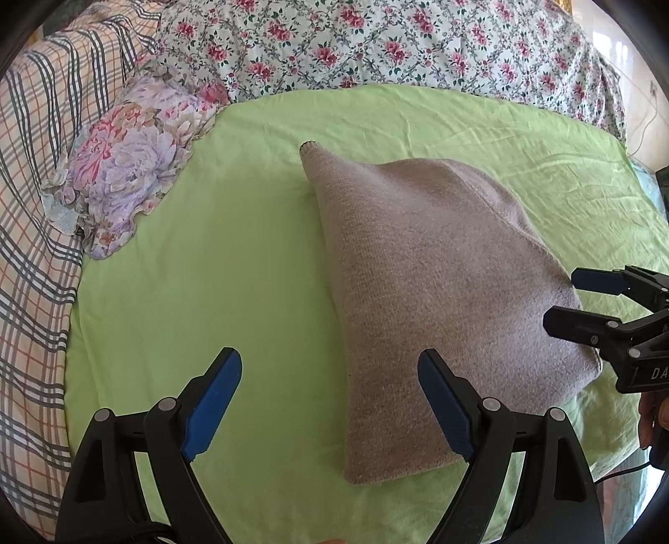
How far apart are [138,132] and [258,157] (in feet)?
0.911

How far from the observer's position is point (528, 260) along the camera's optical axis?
174mm

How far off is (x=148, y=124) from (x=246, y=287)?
0.434m

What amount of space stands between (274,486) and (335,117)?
535 millimetres

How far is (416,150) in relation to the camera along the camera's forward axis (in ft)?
1.163

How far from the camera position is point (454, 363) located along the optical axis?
0.139 meters

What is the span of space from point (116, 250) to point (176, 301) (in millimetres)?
207

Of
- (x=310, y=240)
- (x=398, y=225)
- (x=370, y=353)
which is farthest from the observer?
(x=310, y=240)

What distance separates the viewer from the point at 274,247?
0.278 m

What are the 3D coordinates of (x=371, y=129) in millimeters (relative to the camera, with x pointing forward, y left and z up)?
(390, -70, 264)

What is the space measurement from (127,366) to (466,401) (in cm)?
30.9

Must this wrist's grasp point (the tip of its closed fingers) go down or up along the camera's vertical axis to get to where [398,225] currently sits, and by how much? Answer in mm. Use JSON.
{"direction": "up", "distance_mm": 79}

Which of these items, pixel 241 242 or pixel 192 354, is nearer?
pixel 192 354

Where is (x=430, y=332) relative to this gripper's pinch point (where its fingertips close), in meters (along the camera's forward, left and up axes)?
(0.017, -0.061, 0.004)

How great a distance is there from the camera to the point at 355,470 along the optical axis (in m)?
0.128

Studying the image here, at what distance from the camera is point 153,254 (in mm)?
307

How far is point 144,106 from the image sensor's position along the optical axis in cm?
33.1

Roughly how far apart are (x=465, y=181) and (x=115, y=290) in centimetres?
47.8

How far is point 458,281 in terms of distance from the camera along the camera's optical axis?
16.5 centimetres

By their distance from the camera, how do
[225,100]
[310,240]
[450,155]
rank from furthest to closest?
1. [225,100]
2. [450,155]
3. [310,240]

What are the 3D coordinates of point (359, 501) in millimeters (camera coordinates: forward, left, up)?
(133, -20, -157)

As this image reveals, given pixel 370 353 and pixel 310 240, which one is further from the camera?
pixel 310 240

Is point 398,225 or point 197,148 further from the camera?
point 197,148

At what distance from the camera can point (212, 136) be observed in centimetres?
42.7

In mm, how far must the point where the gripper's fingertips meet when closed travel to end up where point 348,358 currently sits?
32

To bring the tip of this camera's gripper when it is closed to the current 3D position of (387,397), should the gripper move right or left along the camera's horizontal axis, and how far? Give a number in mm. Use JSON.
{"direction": "right", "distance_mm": 33}

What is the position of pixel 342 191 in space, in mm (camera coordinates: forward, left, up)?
(227, -10, 82)
